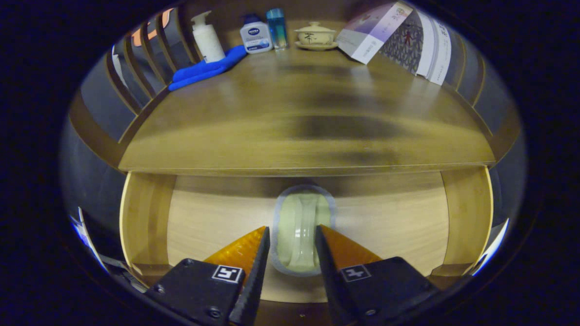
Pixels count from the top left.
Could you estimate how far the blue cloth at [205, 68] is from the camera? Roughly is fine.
About 19 cm
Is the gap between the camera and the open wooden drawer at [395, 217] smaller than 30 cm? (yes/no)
Yes
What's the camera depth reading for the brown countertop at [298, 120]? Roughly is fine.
About 11 cm
